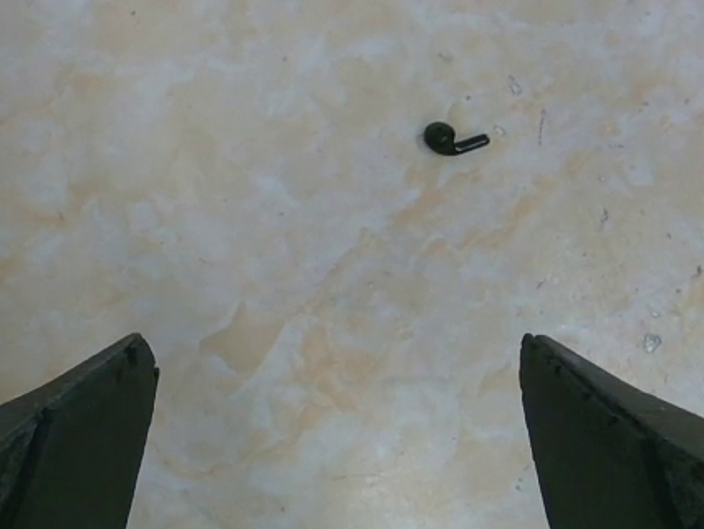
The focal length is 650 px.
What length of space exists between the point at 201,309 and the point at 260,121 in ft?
0.323

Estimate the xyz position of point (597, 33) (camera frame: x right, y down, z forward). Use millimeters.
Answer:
(127, -120, 339)

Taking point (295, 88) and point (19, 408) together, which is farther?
point (295, 88)

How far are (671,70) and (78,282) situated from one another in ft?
1.051

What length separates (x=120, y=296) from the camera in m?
0.314

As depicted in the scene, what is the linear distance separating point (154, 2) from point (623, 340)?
0.293 m

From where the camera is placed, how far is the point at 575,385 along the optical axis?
0.114 meters

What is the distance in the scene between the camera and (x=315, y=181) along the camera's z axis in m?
0.324

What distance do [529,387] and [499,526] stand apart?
19.5 cm

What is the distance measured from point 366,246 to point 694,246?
165 millimetres

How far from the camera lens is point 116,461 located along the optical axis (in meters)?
0.122

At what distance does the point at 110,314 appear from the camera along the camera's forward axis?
0.312 metres

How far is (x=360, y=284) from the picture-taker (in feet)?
1.046

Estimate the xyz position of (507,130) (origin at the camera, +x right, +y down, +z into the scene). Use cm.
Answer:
(7.9, -6.8, 33.1)

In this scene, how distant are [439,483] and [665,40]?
10.00 inches

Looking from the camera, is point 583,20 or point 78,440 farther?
point 583,20

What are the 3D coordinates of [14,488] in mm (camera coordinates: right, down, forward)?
(-45, 30, 84)

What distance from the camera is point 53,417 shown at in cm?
9.6

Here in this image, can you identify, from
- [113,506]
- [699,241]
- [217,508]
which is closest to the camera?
[113,506]

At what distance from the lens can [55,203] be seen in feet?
1.043

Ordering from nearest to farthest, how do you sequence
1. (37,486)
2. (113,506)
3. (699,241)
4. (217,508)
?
(37,486) < (113,506) < (217,508) < (699,241)

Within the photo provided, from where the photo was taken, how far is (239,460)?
30.7cm

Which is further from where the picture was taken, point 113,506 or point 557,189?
point 557,189
